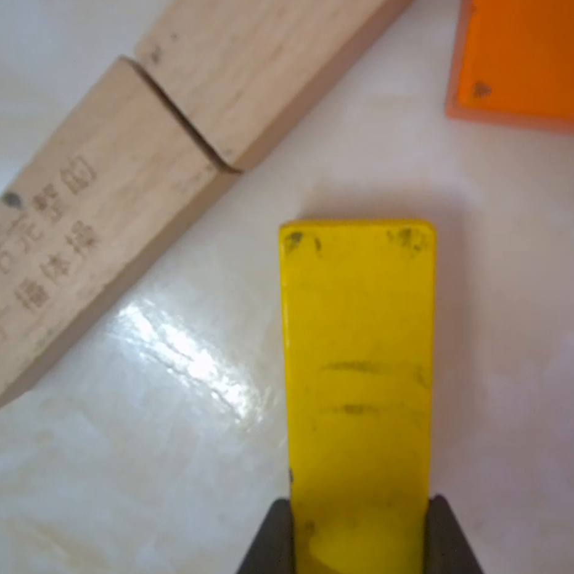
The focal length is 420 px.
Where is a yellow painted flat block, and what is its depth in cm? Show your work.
Position in the image: (358, 376)
Opposite edges: (288, 432), (430, 432)
Span in the image = 430 − 288 = 142 px
Actual span ≈ 2.9 cm
Distance = focal length × actual span ÷ span in the image = 420 × 2.9 ÷ 142 = 8.6 cm
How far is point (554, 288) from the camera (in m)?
0.092
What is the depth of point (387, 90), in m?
0.083
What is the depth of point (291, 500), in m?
0.087
